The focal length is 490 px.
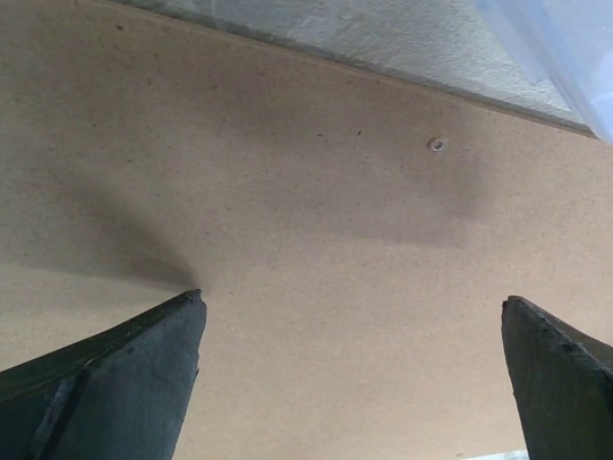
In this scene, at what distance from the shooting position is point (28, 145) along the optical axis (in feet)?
0.374

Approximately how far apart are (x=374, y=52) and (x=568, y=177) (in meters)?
0.083

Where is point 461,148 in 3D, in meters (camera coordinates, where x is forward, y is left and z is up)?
(0.131, -0.043, 0.023)

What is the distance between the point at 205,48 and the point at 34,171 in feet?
0.166

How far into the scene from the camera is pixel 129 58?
101 mm

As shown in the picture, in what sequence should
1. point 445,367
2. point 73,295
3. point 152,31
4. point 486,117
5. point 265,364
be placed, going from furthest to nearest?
point 445,367 > point 265,364 > point 73,295 > point 486,117 > point 152,31

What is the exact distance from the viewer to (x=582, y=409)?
0.278 ft

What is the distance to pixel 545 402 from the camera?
10.3 centimetres

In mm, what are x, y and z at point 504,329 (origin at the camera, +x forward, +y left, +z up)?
(139, -59, -30)

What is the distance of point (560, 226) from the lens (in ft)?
0.542

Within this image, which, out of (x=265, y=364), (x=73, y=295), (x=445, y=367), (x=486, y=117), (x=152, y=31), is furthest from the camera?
(x=445, y=367)

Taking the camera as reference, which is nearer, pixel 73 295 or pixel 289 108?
pixel 289 108

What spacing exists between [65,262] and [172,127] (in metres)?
0.056

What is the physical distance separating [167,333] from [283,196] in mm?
45

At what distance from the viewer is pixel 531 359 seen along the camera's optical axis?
4.42 inches

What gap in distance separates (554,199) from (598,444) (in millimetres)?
95

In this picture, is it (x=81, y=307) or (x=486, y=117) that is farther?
(x=81, y=307)

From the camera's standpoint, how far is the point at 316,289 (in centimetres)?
17.1

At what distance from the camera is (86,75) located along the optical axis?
0.103 m

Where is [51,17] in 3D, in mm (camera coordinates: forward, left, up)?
(94, 45, 38)

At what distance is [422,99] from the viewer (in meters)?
0.116

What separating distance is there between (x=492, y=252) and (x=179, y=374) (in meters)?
0.111

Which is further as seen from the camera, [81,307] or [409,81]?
[81,307]
